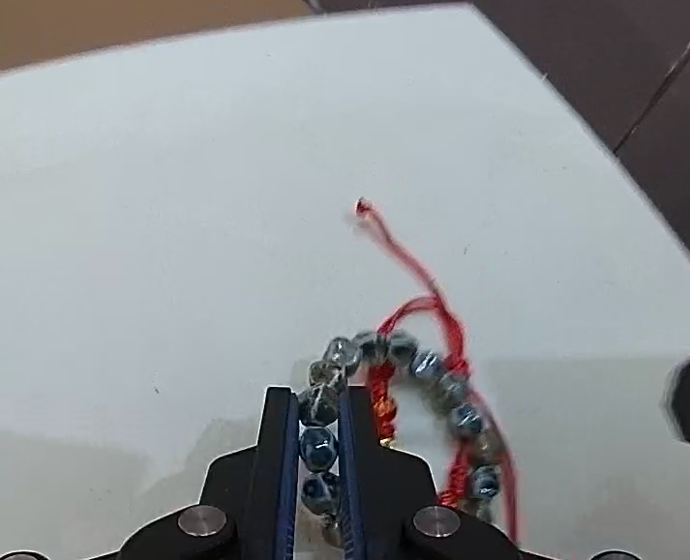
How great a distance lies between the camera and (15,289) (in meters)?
0.145

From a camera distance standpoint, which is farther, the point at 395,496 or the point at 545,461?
the point at 545,461

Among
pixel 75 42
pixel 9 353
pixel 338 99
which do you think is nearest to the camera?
pixel 9 353

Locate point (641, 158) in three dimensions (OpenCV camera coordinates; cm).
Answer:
(32.5, -12.9, 58.4)

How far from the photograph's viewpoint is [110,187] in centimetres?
17.1

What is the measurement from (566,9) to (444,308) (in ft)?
1.861

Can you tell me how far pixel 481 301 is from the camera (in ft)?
0.618

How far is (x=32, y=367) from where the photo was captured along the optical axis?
136mm

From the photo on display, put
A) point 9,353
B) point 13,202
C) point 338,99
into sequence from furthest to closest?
point 338,99 > point 13,202 > point 9,353

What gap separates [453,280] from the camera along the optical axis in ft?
0.623

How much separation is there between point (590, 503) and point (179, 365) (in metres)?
0.126

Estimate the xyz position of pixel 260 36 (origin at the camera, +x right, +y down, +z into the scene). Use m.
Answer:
(-0.034, -0.100, 0.228)

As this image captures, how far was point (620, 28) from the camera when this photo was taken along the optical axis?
0.550 meters

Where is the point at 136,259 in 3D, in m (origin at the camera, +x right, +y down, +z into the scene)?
(-0.059, -0.005, 0.161)

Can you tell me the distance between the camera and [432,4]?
76.8 cm

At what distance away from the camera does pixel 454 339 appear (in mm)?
178

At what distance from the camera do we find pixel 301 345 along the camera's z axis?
163 mm

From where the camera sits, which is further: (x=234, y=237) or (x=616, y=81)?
(x=616, y=81)

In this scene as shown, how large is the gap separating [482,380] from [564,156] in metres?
0.119

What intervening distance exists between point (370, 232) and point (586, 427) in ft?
0.309

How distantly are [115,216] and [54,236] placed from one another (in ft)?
0.064

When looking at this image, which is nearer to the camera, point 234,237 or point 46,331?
point 46,331

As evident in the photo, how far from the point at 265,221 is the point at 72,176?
0.063 m
